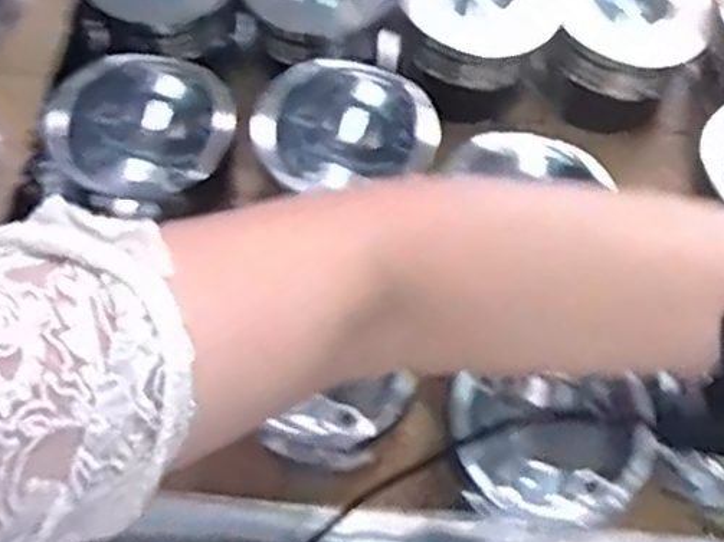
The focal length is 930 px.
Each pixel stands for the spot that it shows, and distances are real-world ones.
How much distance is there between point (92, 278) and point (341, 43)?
45.1 centimetres

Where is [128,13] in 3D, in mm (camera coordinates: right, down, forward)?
(-168, -187, 667)

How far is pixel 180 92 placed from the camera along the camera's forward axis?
650 millimetres

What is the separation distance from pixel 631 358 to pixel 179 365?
0.17 metres

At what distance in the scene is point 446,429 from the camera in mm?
591

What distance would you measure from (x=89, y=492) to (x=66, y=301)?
1.84 inches

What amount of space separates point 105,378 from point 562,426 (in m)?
0.40

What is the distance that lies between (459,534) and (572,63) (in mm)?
339

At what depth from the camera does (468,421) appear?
1.908 ft

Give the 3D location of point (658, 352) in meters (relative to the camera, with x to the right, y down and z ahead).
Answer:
(0.106, 0.029, 0.330)

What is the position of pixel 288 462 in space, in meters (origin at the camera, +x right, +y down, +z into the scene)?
(-0.045, 0.118, 0.603)

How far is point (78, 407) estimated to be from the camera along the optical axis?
230mm

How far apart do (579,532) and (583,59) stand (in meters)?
0.33

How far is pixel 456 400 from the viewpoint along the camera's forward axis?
1.907 feet

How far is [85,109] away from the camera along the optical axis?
63.9 centimetres

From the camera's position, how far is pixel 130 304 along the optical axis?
0.25m

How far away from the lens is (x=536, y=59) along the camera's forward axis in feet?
2.17

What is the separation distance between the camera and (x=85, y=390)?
232 mm
